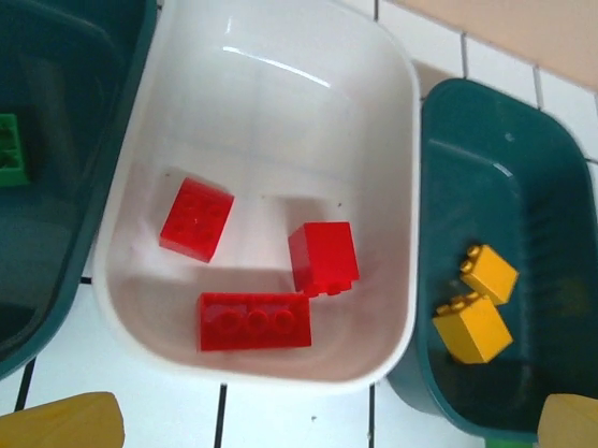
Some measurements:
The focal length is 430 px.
If the green lego at (2, 156) were moved farther out on its current side of the gripper, which way would it go in the image, left or right?
left
To make the red lego at (193, 226) bump the green lego at (2, 156) by a sideways shove, should the shove go leftward or rightward, as the camera sees it?
leftward
If the robot shifts sideways to the camera's left, does it go away from or toward the red lego at (193, 226)?
toward
